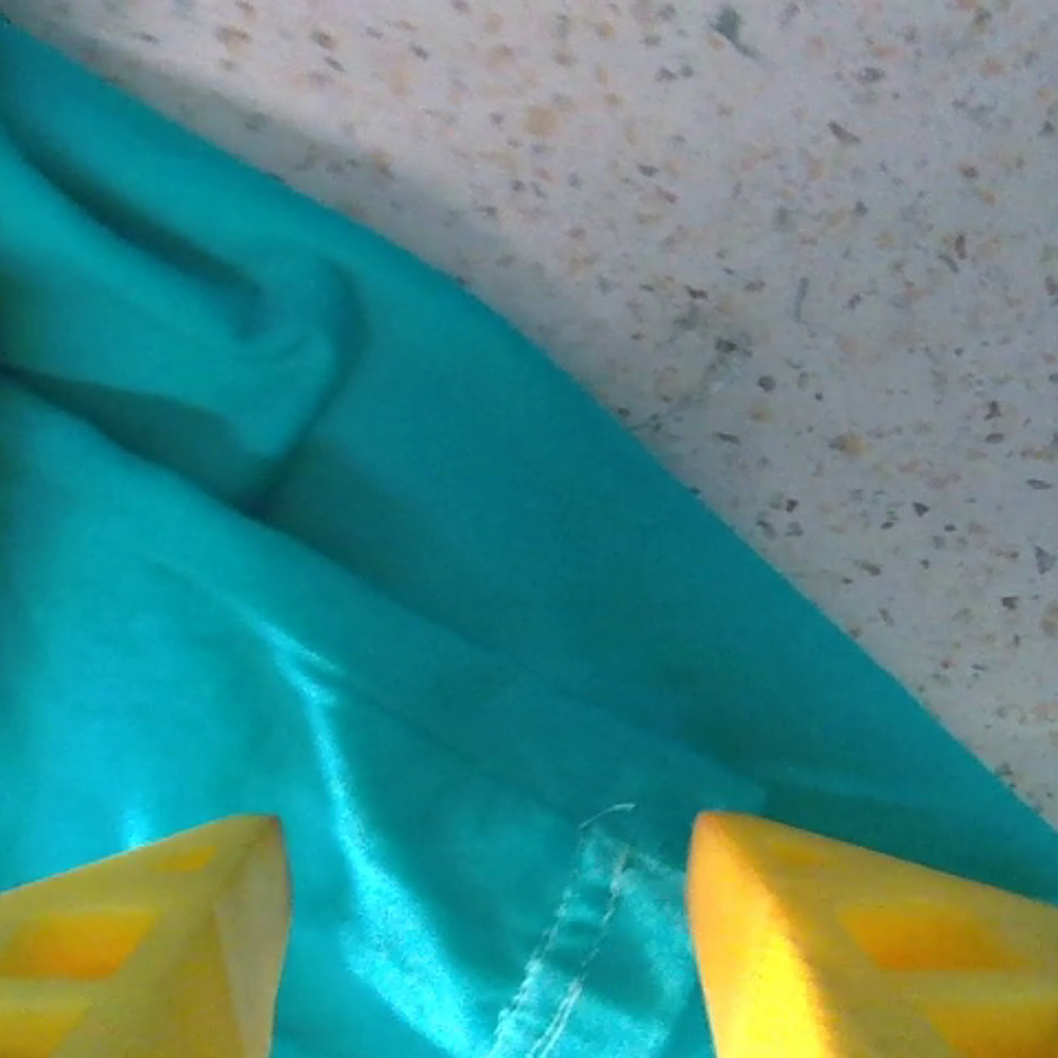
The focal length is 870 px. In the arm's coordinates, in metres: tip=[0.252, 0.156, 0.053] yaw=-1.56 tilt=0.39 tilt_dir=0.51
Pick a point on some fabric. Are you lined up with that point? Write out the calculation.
Fabric: pixel (186, 516)
Going straight down, the gripper lands at: (525, 762)
Gap right in the image ≈ -0.048 m
Gap up in the image ≈ 0.035 m
Image right, in the arm's axes = (cos(yaw), sin(yaw)) = (cos(-1.56), sin(-1.56)) = (0.011, -1.000)
Image up, in the arm's axes = (-sin(yaw), cos(yaw)) = (1.000, 0.011)
Move = gap right · image right + gap up · image up = -0.048 · (0.011, -1.000) + 0.035 · (1.000, 0.011) = (0.034, 0.048) m
Goal = tip + move = (0.252, 0.156) + (0.034, 0.048) = (0.286, 0.204) m
Distance to move = √(0.034² + 0.048²) = 0.059 m
Lined up (within 0.02 m)? 0.059 ≥ 0.02, so no
